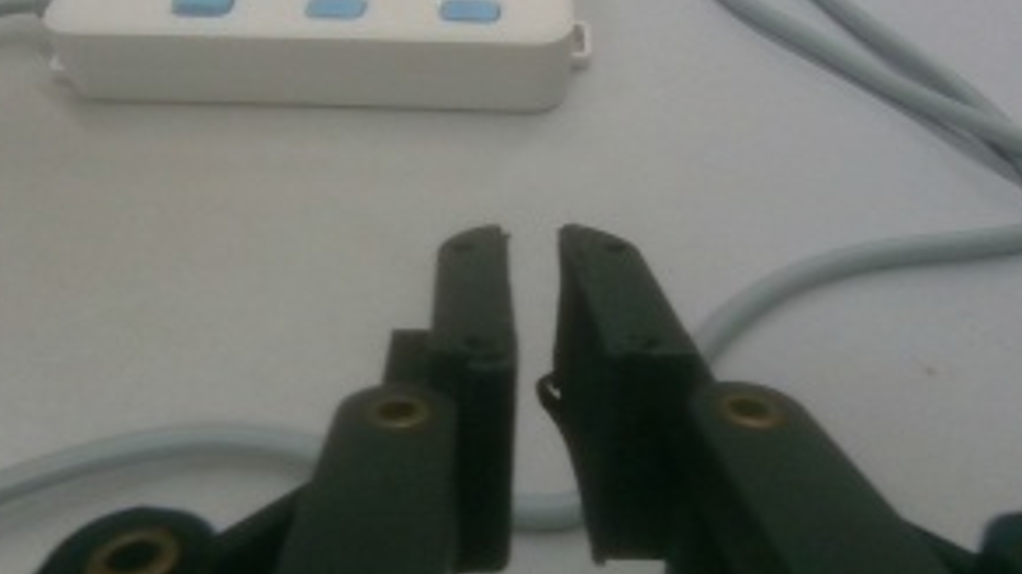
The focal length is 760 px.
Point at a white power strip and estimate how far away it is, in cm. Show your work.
Pixel: (250, 12)
Edges: (50, 9), (572, 18)
Span in the image = sqrt((572 - 50)^2 + (18 - 9)^2) = 522 px
Real span: about 16.3 cm
Depth = focal length * real span / span in the image = 760 * 16.3 / 522 = 23.7 cm
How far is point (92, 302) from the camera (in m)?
0.203
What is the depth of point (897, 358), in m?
0.194
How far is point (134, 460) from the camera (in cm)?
17.4
